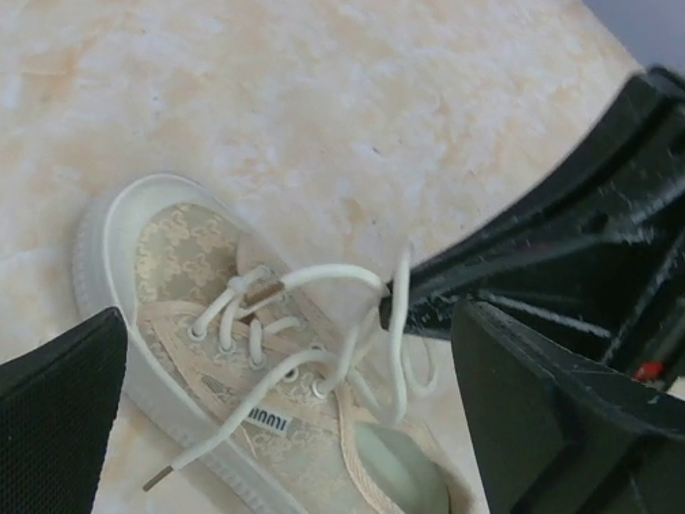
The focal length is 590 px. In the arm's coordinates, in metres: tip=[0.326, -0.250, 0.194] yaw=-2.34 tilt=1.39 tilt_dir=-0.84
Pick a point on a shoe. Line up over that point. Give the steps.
Shoe: at (282, 390)
Going straight down, the gripper lands at: (193, 427)
Error right in the image ≈ 0.033 m
Error up in the image ≈ 0.012 m
Image right, in the arm's axes = (cos(yaw), sin(yaw)) = (cos(-2.34), sin(-2.34)) = (-0.696, -0.718)
Image up, in the arm's axes = (-sin(yaw), cos(yaw)) = (0.718, -0.696)
Move = error right * image right + error up * image up = 0.033 * (-0.696, -0.718) + 0.012 * (0.718, -0.696) = (-0.014, -0.032) m
New position = tip + move = (0.326, -0.250) + (-0.014, -0.032) = (0.312, -0.282) m
Length of the move = sqrt((-0.014)^2 + (-0.032)^2) = 0.035 m
Lined up before the move (within 0.02 m)? 0.035 >= 0.02, so no
